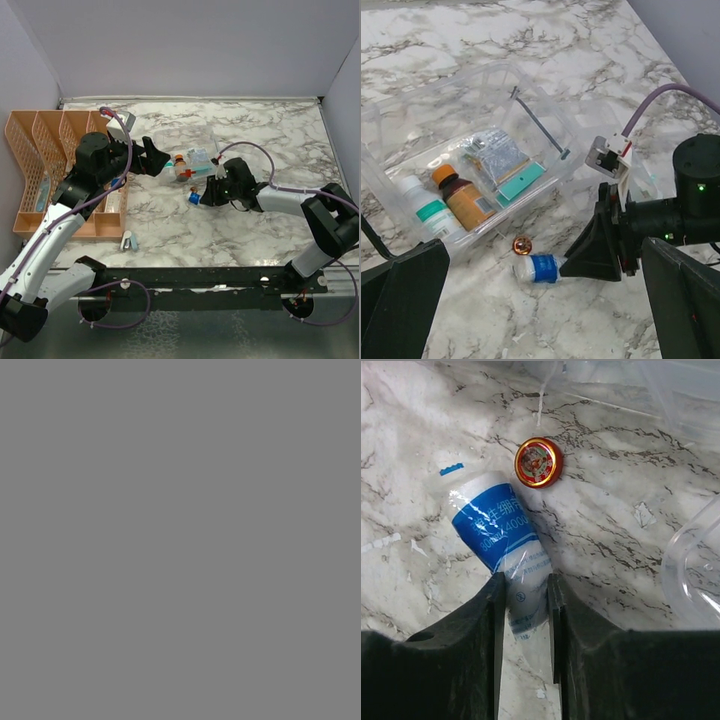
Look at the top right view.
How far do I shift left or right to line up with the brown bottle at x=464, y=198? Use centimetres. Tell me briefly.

Looks like 10.6 centimetres left.

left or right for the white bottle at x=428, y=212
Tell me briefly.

That's left.

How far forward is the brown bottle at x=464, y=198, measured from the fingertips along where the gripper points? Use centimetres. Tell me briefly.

18.2 centimetres more.

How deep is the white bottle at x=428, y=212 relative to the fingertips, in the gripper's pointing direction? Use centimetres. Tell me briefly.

Close to 15.4 centimetres.

